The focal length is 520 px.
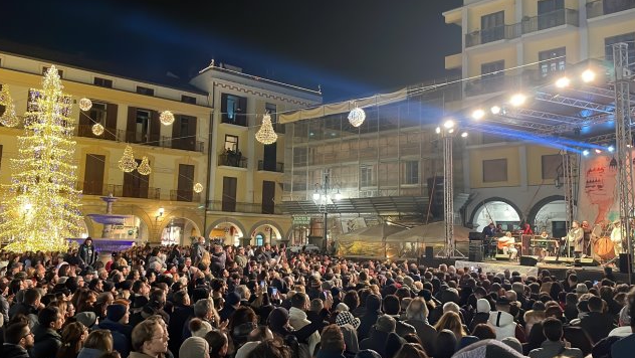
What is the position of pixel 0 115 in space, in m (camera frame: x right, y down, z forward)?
(-18.01, -3.63, 29.63)

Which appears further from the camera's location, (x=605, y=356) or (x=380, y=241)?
(x=380, y=241)

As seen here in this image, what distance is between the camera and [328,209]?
34566mm

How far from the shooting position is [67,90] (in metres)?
32.0

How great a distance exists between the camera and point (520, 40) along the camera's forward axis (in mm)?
27212

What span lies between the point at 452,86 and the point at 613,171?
37.4 ft

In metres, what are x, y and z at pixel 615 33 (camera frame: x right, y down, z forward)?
(14.04, -6.84, 24.27)

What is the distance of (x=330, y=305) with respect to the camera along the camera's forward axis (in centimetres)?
768

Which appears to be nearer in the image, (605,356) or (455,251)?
(605,356)

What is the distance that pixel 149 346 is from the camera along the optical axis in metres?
4.02

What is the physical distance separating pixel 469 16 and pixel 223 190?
20646 mm

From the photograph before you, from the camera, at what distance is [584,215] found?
2109 centimetres

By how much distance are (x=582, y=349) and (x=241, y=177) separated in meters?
35.5

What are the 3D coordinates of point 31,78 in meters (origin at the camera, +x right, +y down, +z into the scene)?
(-16.81, -5.88, 30.64)

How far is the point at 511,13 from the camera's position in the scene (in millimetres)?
28097

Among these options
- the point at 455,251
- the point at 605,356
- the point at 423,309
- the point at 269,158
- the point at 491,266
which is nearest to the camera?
the point at 605,356

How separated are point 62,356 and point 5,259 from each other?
11884mm

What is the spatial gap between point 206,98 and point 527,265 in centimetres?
2788

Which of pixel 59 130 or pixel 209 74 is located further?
pixel 209 74

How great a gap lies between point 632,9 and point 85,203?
31378 mm

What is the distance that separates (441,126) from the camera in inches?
800

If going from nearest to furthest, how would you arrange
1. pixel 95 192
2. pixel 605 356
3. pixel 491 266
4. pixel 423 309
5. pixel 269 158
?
pixel 605 356 → pixel 423 309 → pixel 491 266 → pixel 95 192 → pixel 269 158

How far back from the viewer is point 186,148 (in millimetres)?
36866
